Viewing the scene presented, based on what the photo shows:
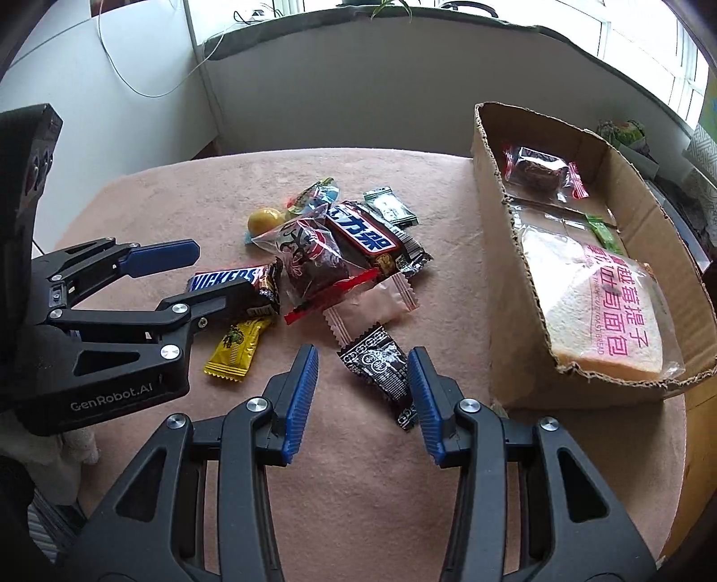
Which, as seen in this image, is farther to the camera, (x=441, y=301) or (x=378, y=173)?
(x=378, y=173)

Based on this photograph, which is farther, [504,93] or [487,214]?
[504,93]

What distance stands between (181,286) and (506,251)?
209 mm

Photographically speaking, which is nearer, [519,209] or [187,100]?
[519,209]

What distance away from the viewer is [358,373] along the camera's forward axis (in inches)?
4.99

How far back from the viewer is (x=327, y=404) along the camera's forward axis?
12.4 centimetres

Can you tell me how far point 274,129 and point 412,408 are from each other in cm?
78.2

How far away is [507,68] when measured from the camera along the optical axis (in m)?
0.42

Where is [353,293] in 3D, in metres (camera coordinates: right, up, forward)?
(-0.003, -0.006, 0.149)

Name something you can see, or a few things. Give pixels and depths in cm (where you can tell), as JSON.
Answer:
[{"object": "clear wrapper", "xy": [537, 168]}, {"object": "small green packet", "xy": [602, 232]}, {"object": "cardboard box", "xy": [507, 286], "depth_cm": 11.3}, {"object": "black patterned sachet", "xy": [380, 365], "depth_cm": 12.7}]

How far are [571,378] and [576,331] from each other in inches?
1.64

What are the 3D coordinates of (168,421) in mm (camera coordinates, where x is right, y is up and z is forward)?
(-57, -42, 60)

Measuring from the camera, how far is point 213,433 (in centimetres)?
6.4

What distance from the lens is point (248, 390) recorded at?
0.13 metres

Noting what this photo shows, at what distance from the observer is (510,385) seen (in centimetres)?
9.9

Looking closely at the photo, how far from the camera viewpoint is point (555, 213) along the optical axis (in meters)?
0.19

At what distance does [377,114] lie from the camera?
1.966 ft

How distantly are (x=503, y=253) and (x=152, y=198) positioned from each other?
14.30 inches
